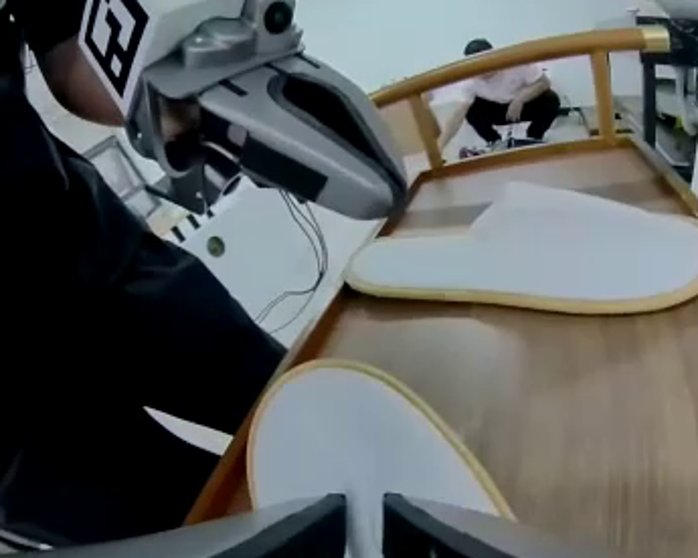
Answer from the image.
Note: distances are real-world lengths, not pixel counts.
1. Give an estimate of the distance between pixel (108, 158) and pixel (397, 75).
around 387.0 cm
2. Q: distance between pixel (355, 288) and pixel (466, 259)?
around 9.1 cm
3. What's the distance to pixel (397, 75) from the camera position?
around 321.7 cm
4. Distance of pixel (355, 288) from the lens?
around 25.2 cm
